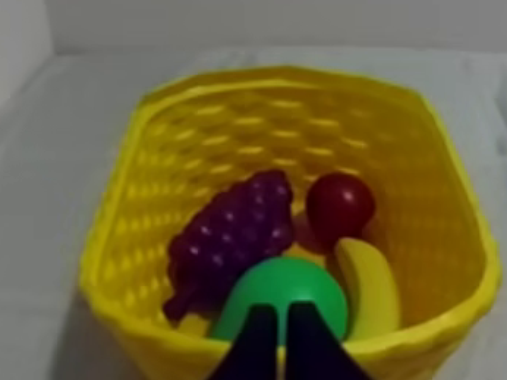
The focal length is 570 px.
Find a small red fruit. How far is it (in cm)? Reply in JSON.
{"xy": [340, 204], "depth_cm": 38.5}
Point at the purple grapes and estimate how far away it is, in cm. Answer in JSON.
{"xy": [235, 236], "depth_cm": 34.8}
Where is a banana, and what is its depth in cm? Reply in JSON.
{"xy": [369, 291], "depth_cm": 32.7}
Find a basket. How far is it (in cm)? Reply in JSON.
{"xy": [437, 345], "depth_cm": 21.8}
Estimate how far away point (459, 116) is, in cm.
53.9
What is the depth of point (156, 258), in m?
0.350
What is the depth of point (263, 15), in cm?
67.7
